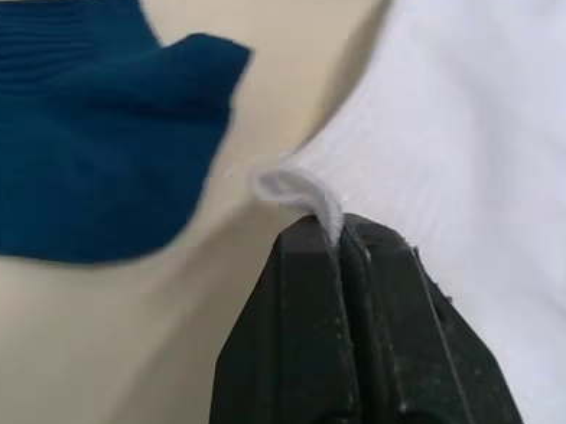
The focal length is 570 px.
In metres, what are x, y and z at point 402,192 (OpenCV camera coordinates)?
(0.028, -0.005, 0.135)

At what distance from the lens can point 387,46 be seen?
0.161 metres

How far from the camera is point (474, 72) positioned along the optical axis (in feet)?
0.541

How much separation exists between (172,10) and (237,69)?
0.134 feet

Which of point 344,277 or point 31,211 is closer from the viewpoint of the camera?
point 344,277

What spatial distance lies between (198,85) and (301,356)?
0.366 feet

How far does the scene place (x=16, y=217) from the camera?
13.0 centimetres

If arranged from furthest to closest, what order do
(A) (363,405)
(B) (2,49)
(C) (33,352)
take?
(B) (2,49) → (C) (33,352) → (A) (363,405)

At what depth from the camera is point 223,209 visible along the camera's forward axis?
0.489 feet

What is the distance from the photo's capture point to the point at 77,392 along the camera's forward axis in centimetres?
11.9

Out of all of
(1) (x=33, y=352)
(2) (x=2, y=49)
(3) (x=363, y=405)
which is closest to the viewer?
(3) (x=363, y=405)

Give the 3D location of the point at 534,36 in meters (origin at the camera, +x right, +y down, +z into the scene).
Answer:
(0.081, -0.056, 0.182)

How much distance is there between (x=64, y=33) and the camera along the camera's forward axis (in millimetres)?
159

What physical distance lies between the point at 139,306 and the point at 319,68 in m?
0.099

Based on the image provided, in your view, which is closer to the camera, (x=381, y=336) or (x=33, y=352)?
(x=381, y=336)

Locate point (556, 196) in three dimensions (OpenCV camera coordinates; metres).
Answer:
(0.073, -0.004, 0.153)

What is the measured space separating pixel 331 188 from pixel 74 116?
68mm

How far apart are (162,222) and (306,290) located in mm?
78

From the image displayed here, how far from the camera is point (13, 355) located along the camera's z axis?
0.120 m

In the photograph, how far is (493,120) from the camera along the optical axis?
0.157m

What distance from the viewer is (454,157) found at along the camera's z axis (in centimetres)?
14.4

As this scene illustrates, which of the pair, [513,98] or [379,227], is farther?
[513,98]

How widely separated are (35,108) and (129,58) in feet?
0.097
